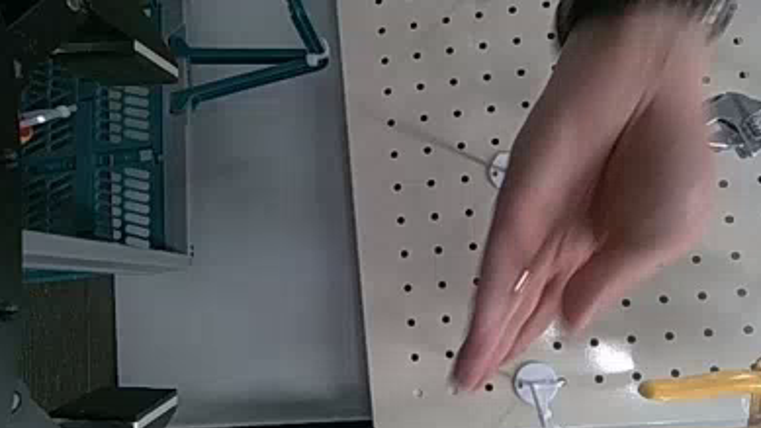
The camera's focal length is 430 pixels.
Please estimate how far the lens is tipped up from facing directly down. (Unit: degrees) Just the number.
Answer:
10
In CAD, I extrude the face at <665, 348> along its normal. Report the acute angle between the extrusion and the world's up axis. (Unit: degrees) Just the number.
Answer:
1
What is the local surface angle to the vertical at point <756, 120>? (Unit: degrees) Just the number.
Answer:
78
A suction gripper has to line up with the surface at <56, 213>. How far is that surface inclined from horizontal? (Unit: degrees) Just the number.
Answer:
8
